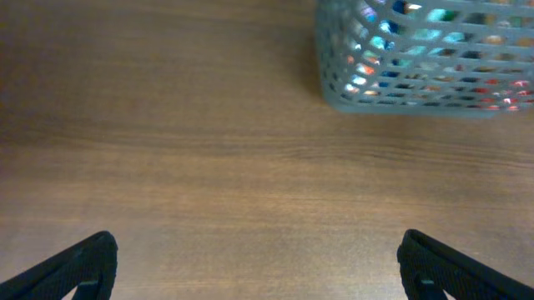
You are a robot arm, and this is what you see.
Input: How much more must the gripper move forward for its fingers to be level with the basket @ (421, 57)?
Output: 9.5 inches.
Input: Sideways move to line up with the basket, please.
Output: Right by 6.7 inches.
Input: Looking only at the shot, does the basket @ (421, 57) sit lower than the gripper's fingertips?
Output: No.
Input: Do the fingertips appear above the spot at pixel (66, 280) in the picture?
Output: Yes.
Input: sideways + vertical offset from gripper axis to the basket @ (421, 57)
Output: Right by 6.7 inches; up by 1.4 inches.
